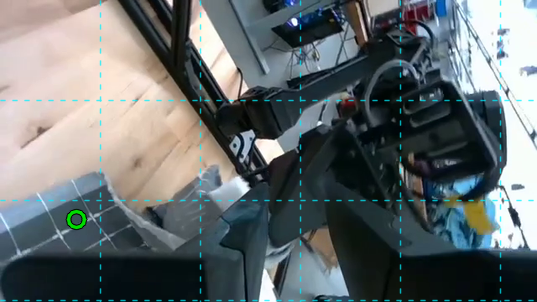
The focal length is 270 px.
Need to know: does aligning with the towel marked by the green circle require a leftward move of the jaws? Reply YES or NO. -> YES
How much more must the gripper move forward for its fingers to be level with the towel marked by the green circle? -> approximately 6.4 inches
